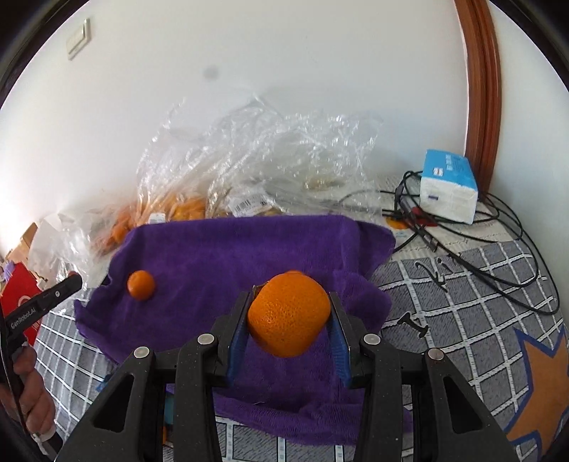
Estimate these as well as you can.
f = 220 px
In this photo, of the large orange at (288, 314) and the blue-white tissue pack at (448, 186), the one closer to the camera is the large orange.
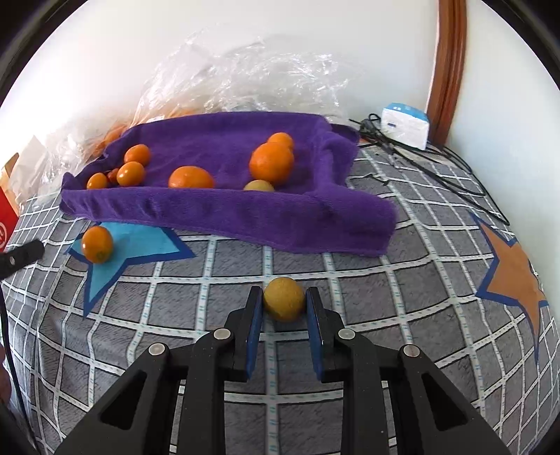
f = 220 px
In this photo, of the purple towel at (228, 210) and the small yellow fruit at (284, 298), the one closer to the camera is the small yellow fruit.
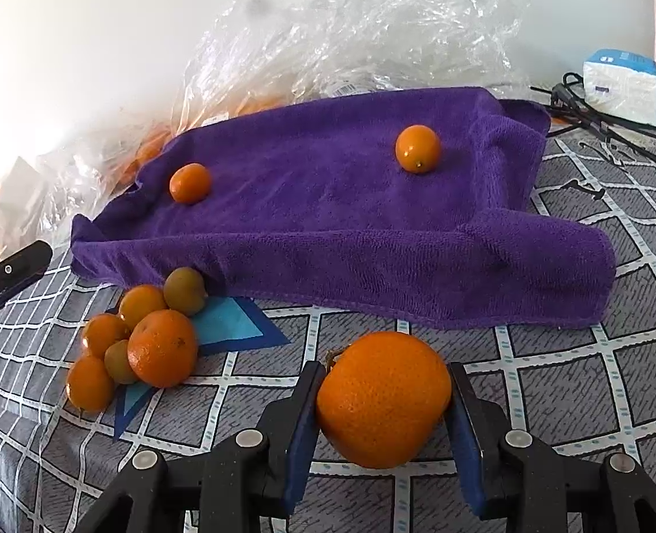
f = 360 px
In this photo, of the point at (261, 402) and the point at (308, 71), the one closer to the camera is the point at (261, 402).
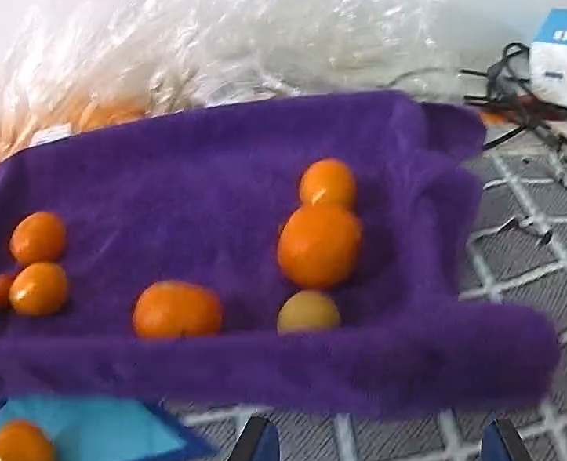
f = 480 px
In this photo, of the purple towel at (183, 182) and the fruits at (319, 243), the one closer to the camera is the fruits.
